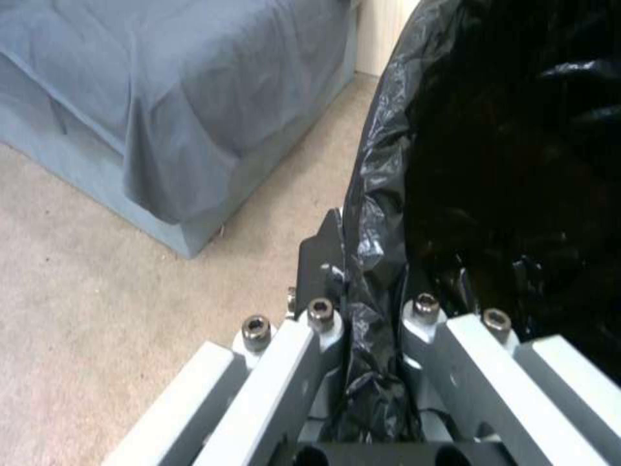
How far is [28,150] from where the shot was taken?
33.24 inches

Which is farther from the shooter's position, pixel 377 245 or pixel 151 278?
pixel 151 278

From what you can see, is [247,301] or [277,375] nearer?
[277,375]

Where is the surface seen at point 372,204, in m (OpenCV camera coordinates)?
(0.021, -0.009, 0.108)

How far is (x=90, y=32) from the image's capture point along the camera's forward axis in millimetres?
516

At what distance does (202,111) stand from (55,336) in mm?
399

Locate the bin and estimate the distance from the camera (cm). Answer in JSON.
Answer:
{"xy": [518, 162], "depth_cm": 18.1}

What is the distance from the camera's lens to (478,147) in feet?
0.575

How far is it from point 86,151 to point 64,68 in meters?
0.164

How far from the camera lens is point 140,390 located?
0.491 m

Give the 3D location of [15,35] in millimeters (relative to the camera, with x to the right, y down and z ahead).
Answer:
(-505, -261, 541)

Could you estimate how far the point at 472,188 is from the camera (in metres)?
0.188

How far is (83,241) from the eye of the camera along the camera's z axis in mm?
694

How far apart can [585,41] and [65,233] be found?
0.888 m

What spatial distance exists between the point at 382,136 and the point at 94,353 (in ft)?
1.956

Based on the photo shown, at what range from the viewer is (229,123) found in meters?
0.547

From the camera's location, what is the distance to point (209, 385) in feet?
0.252
